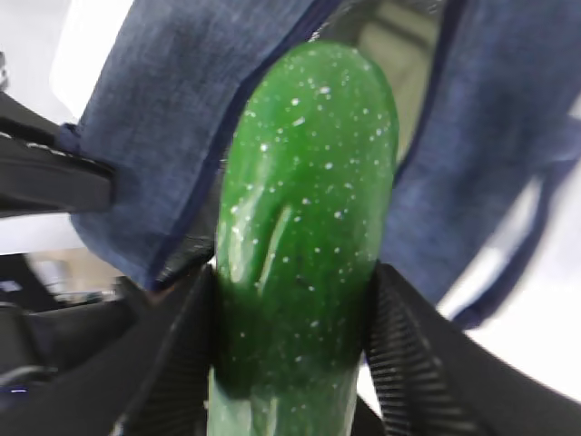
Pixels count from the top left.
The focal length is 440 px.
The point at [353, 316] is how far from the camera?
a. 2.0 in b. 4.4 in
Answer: b.
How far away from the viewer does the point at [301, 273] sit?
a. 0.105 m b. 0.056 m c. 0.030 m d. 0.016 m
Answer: a.
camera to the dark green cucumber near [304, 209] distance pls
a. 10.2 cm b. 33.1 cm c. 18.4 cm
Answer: a.
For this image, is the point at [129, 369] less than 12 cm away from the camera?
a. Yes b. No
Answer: a.
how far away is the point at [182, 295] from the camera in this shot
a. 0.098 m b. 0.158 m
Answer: a.
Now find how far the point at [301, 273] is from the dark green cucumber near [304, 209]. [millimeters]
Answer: 15 mm
